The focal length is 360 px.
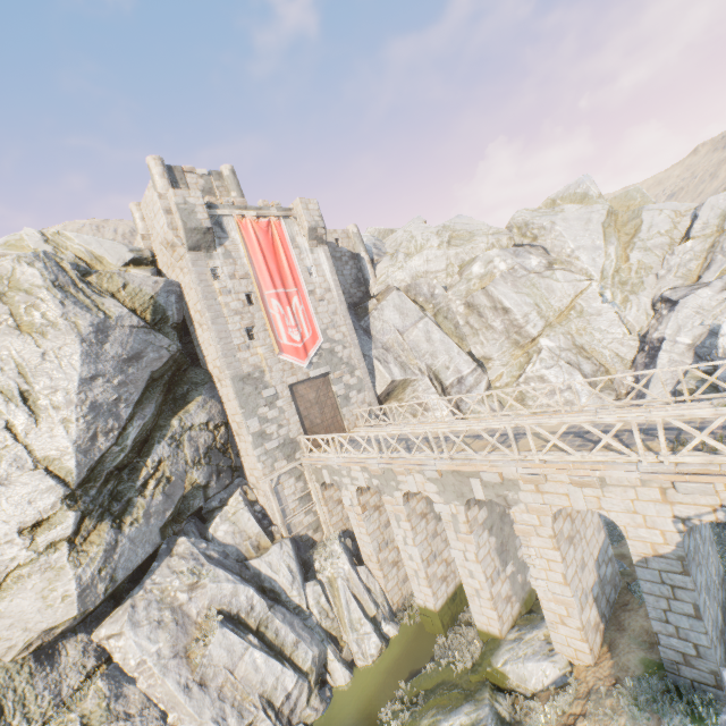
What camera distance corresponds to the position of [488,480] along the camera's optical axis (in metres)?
11.8

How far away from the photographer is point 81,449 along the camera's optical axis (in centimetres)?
1320

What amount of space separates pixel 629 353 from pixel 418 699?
22.4 metres

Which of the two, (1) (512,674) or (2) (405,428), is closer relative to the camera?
(1) (512,674)

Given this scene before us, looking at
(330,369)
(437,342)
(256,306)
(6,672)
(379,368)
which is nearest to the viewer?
(6,672)

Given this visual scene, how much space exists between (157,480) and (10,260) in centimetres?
1080

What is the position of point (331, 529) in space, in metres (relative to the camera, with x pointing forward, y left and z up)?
(19.81, 1.70, -9.07)

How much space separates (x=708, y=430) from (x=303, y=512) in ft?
55.3

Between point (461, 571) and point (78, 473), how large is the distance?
1448cm

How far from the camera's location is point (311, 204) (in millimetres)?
22984

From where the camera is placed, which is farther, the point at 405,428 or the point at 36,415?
the point at 405,428

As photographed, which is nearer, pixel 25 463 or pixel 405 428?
pixel 25 463

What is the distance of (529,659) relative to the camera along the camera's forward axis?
12.0 meters

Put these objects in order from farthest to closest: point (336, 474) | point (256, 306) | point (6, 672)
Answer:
point (256, 306) → point (336, 474) → point (6, 672)

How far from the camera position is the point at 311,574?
18.3 meters

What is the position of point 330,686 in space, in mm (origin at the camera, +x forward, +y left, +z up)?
(15156, 1350, -13522)

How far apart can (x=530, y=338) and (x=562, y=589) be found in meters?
17.9

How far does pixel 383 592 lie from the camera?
17.8 meters

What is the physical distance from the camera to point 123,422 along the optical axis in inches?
580

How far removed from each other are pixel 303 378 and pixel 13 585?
1368cm

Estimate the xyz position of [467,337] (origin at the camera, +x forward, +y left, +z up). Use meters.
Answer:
(28.22, -8.16, 1.98)

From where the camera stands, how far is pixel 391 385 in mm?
25156

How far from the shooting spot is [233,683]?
13.2 metres
